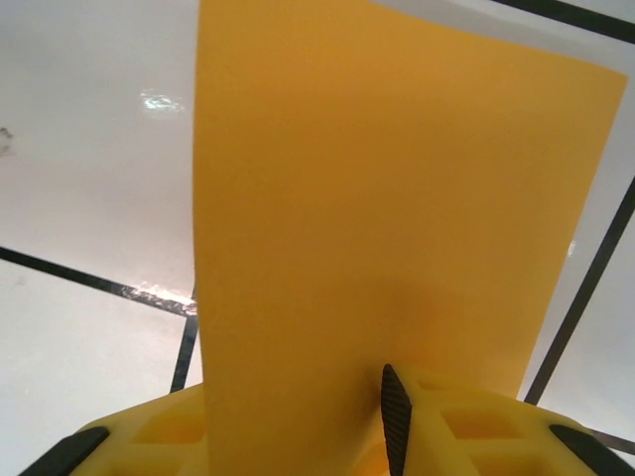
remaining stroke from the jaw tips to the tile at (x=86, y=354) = 0.9 inches
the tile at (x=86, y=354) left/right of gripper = left
